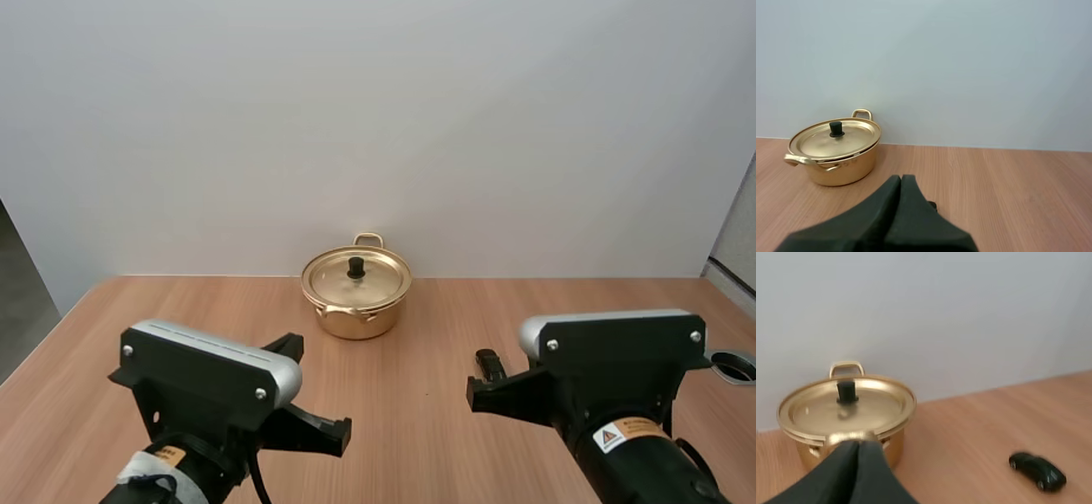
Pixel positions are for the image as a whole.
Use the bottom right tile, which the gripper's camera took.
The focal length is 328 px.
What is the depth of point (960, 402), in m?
0.561
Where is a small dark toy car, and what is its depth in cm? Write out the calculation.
Pixel: (1038, 471)
Endpoints: (1015, 452), (1061, 488)
Span in pixels = sqrt((1061 - 1015)**2 + (488 - 452)**2) = 58 px
Physical span ~ 6.2 cm
Depth = focal length * physical span / span in pixels = 328 * 6.2 / 58 = 35.1 cm
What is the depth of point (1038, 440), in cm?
44.4
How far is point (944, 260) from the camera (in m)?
0.490
